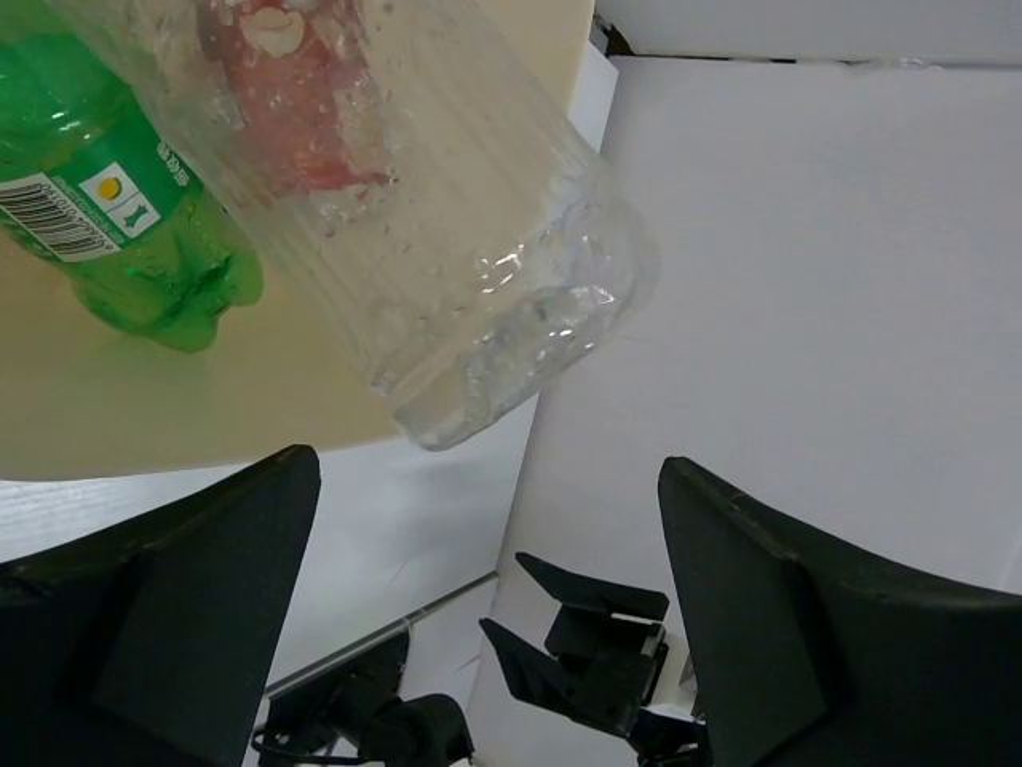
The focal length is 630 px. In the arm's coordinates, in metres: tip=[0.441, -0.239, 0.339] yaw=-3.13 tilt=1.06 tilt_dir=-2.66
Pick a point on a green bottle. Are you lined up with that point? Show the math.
Green bottle: pixel (101, 198)
Going straight down, the gripper lands at: (147, 332)
Offset right in the image ≈ -0.018 m
Offset up in the image ≈ 0.052 m
Image right, in the arm's axes = (cos(yaw), sin(yaw)) = (cos(-3.13), sin(-3.13)) = (-1.000, -0.012)
Image up, in the arm's axes = (-sin(yaw), cos(yaw)) = (0.012, -1.000)
Move = offset right × image right + offset up × image up = -0.018 × (-1.000, -0.012) + 0.052 × (0.012, -1.000) = (0.019, -0.052) m
New position = tip + move = (0.441, -0.239) + (0.019, -0.052) = (0.460, -0.291) m
Distance to move = √(0.019² + (-0.052)²) = 0.055 m
Lined up (within 0.02 m)? 0.055 ≥ 0.02, so no
